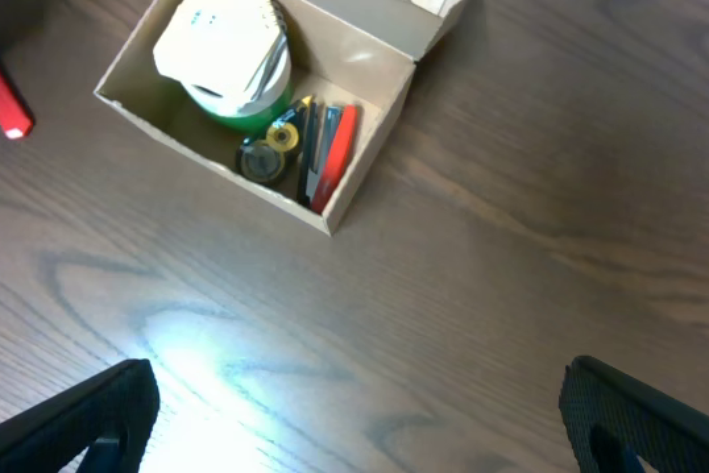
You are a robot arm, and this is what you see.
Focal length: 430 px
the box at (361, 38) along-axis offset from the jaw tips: 11.0 in
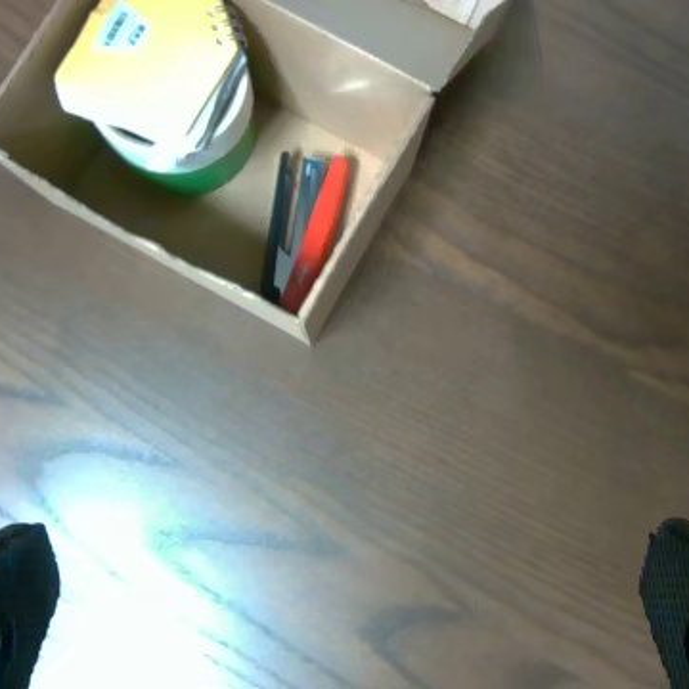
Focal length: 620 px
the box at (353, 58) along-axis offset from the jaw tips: 11.0 in
